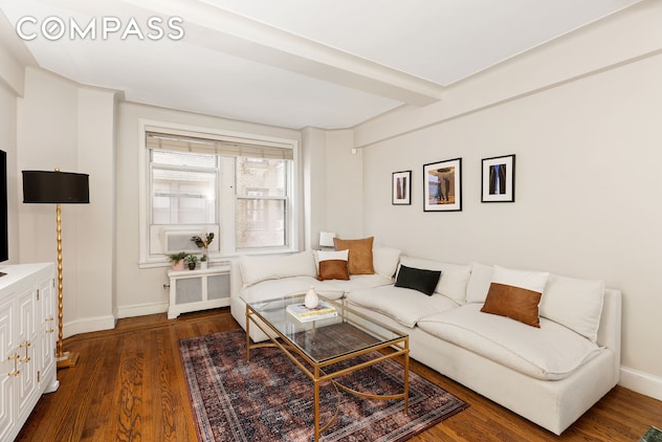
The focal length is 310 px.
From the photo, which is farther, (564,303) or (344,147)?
(344,147)

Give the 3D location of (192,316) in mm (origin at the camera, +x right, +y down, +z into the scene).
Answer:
(-1713, 1183, 3873)

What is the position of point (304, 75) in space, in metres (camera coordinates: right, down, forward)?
(-0.26, -1.39, 3.01)

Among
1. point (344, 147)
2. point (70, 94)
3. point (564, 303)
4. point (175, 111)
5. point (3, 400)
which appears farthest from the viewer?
point (344, 147)

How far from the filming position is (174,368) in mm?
2605

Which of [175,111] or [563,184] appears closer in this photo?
[563,184]

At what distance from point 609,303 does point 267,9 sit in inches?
122

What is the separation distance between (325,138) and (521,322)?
3616 mm

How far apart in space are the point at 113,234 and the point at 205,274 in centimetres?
111

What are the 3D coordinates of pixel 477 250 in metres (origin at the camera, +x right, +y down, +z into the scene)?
(1.54, 0.32, 3.31)

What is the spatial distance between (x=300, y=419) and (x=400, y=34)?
273 centimetres

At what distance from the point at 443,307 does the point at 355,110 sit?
2.61 metres

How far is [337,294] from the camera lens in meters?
3.47

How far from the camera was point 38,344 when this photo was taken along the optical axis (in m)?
1.98

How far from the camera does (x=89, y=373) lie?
8.23ft

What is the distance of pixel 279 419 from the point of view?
1951mm

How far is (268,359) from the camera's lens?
2740mm

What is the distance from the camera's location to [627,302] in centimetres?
230

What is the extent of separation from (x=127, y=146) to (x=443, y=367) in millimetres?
4096

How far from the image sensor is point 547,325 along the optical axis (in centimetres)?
228

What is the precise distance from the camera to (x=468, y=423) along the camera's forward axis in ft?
6.33

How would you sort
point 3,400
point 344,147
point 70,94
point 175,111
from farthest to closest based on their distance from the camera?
point 344,147 > point 175,111 > point 70,94 > point 3,400

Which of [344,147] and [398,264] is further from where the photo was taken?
[344,147]
